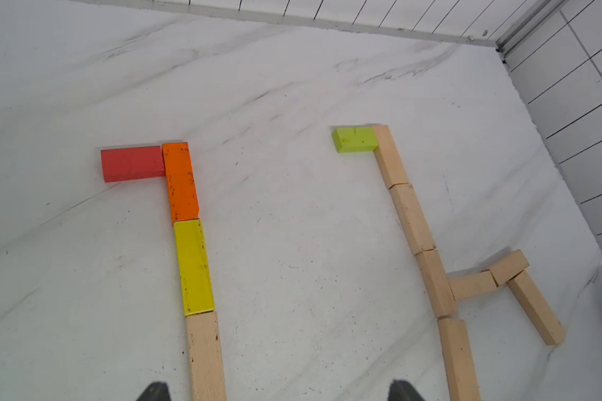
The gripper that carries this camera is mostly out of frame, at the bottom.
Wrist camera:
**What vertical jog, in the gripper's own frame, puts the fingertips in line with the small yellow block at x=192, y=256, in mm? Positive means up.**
-122

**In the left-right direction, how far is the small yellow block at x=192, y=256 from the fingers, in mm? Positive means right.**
-78

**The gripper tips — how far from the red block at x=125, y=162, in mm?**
324

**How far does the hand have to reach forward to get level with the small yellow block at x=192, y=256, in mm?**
227

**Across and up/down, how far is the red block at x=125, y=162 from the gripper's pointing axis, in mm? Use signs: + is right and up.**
-151, -50

